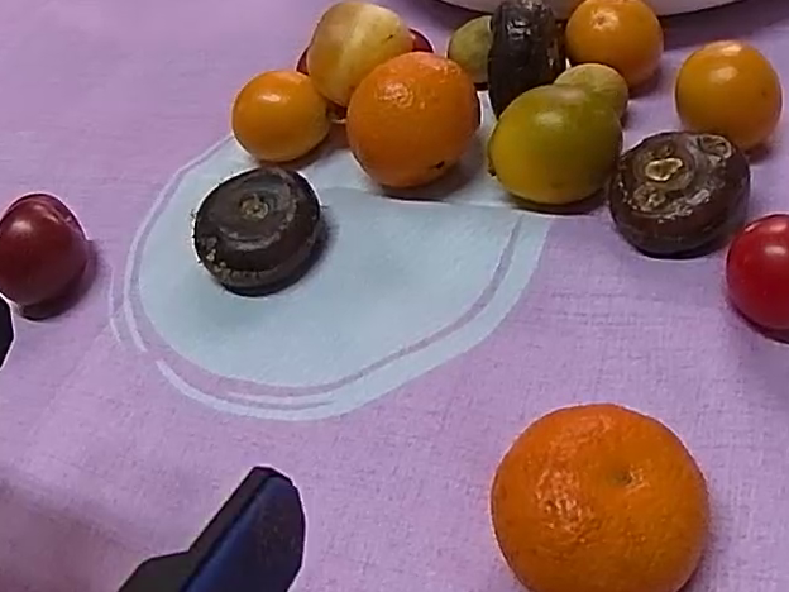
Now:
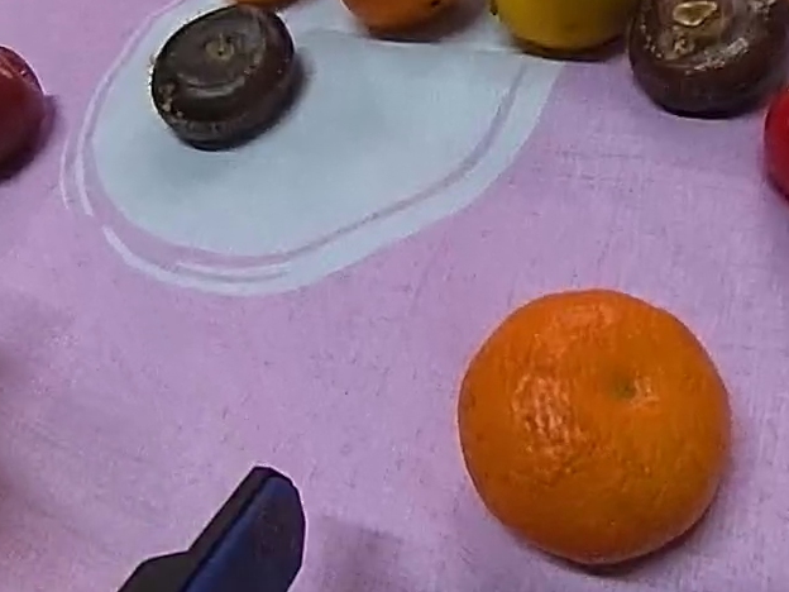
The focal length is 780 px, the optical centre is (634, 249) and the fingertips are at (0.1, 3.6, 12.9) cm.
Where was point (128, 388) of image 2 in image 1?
[191, 501]
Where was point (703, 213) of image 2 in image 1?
[679, 339]
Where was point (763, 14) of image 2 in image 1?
[720, 167]
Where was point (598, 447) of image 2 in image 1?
[604, 523]
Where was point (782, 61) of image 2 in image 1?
[739, 205]
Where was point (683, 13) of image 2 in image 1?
[654, 170]
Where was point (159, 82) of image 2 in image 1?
[202, 236]
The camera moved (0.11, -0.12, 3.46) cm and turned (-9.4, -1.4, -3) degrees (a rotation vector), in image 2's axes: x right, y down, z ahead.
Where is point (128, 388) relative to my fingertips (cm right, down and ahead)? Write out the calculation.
Same point in image 1: (191, 501)
Lens distortion: too large to triangulate
Depth by eye ≈ 14.3 cm
Right of the camera ≈ -11.1 cm
Down from the camera ≈ 3.1 cm
Offset = (right, down, depth) - fingertips = (-11.1, 3.1, 14.3) - (0.1, 3.6, 12.9) = (-11.2, -0.5, 1.4) cm
Would closing now pinch that exact spot? no
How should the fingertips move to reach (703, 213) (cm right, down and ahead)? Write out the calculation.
Same point in image 1: (679, 339)
Lens distortion: small
With the camera's turn undone = (679, 339) rotated by (9.4, 1.4, 3) degrees = (696, 213)
Shift in x = 696 - 703 = -7 px, too small to triangulate
Depth by eye ≈ 17.0 cm
Right of the camera = (x - centre x) * depth / focal length = (703 - 634) * 17.0 / 780 = 1.5 cm
Down from the camera = (y - centre y) * depth / focal length = (213 - 249) * 17.0 / 780 = -0.8 cm
Offset = (right, down, depth) - fingertips = (1.5, -0.8, 17.0) - (0.1, 3.6, 12.9) = (1.4, -4.4, 4.1) cm
Would closing now pinch that exact spot? no
